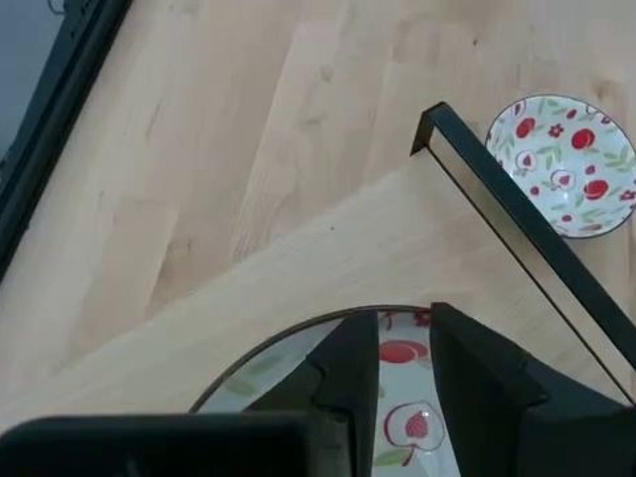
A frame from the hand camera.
From the viewpoint of this photo, the spot at (125, 123) is 389 mm away.
The distance from the camera to the spot at (584, 339) is 179 mm.
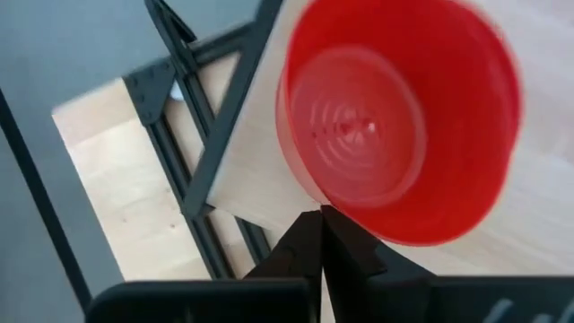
From the viewpoint of this photo, the spot at (326, 225) is 88 mm away.
The distance from the camera to the spot at (131, 26) is 1128 mm.
